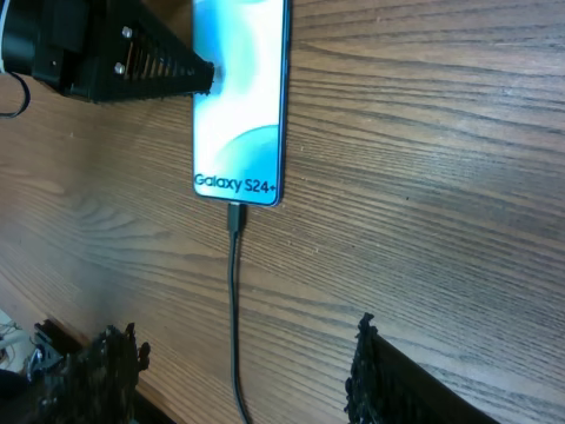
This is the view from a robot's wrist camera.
Along the camera's viewing axis, the spot at column 42, row 67 is 193 mm out.
As far as I can tell, the spot at column 451, row 234 is 222 mm from the camera.
Looking at the spot at column 379, row 358 and the spot at column 397, row 116, what sits nearer the lens is the spot at column 379, row 358.
The spot at column 376, row 183 is at a depth of 240 mm.
